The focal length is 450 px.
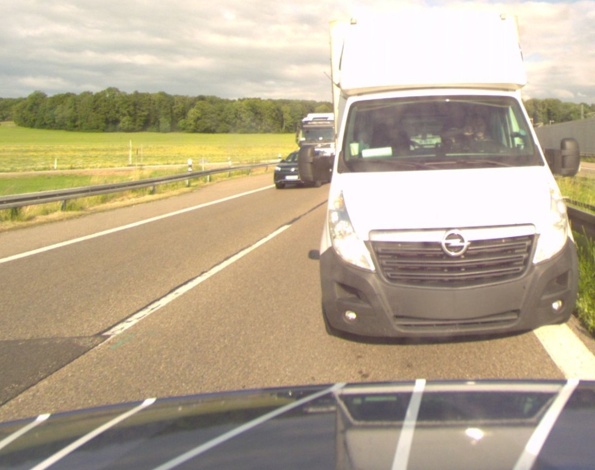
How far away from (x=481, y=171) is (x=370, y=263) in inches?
42.7

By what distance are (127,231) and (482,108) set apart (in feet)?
32.4

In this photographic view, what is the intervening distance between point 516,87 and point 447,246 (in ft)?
6.58

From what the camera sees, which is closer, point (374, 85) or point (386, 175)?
point (386, 175)

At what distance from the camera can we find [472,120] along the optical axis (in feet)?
13.3

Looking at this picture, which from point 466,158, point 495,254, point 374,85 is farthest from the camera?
point 466,158

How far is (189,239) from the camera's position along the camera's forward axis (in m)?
10.2

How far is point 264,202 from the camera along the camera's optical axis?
16083 millimetres

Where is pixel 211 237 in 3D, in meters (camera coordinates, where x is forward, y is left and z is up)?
(10.17, 1.59, 0.00)

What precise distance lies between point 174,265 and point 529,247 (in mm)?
6068

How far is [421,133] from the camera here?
4.77 meters

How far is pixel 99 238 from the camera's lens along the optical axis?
11.3 metres

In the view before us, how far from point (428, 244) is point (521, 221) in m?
0.72

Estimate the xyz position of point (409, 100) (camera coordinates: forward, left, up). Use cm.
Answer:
(403, -105, 125)

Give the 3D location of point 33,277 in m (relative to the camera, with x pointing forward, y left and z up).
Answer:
(8.06, 3.60, -0.51)

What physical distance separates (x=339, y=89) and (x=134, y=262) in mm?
5314

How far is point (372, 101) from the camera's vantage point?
4123 millimetres

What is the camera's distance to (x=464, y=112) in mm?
3932

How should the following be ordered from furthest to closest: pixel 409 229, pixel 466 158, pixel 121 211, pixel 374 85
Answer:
1. pixel 121 211
2. pixel 466 158
3. pixel 374 85
4. pixel 409 229

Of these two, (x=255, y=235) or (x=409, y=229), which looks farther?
(x=255, y=235)

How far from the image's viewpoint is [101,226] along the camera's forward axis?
43.3 feet

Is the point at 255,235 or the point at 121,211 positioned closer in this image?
the point at 255,235

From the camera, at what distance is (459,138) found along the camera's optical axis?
4545mm
